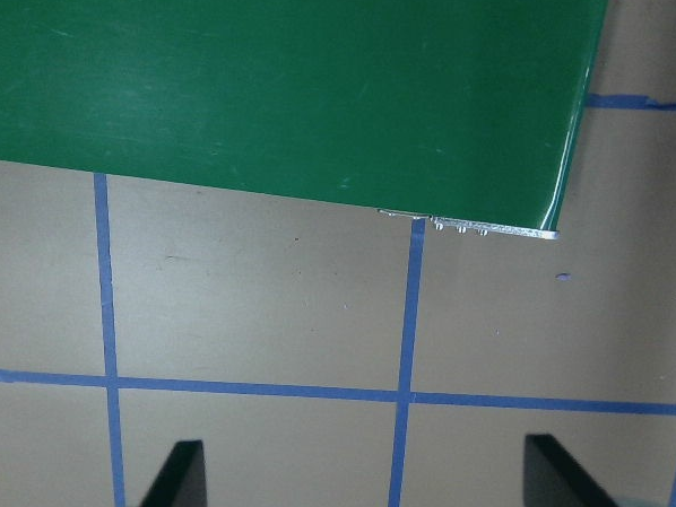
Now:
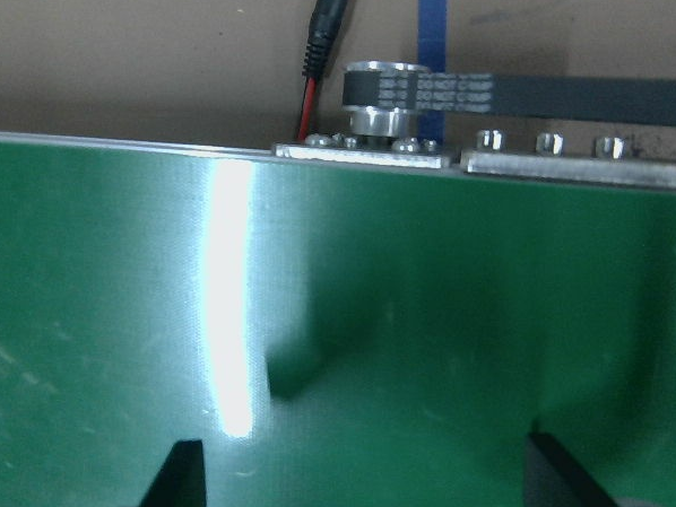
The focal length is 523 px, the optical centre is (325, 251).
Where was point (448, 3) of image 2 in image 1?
out of view
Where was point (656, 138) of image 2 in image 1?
out of view
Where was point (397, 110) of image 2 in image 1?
out of view
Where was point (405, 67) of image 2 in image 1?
out of view
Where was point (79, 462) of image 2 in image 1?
[246, 132]
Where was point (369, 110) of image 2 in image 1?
out of view
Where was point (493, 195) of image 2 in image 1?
out of view
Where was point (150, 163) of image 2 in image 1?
out of view
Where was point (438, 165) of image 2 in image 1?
out of view
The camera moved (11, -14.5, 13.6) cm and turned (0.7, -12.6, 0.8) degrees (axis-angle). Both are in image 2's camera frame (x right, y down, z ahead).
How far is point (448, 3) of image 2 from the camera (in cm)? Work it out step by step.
In image 1: out of view, so can't triangulate
Estimated depth ≈ 18.7 cm
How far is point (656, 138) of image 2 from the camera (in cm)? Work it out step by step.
In image 1: out of view, so can't triangulate
Estimated depth ≈ 17.9 cm
